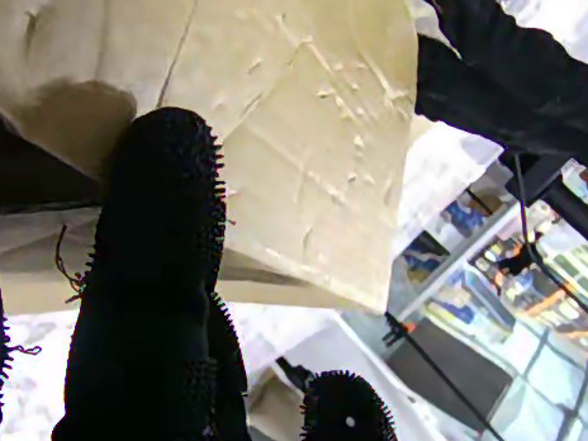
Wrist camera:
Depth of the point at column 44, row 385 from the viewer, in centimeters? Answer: Depth: 30.6cm.
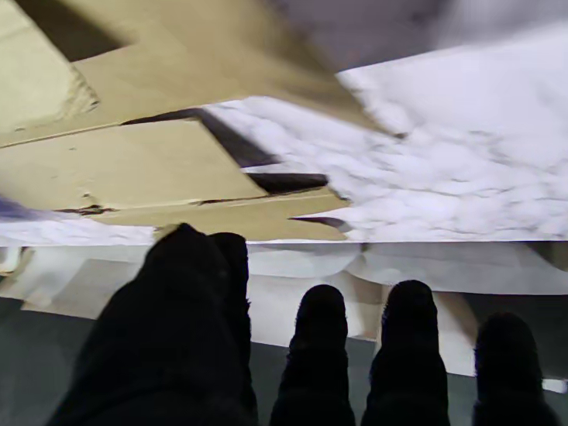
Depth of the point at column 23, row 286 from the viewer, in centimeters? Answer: Depth: 106.3cm.
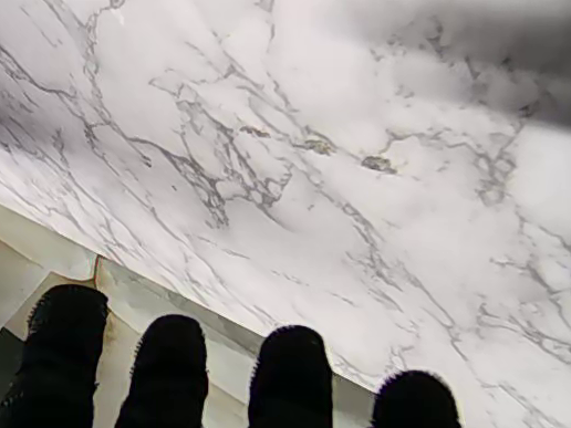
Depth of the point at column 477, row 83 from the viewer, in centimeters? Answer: Depth: 19.7cm.
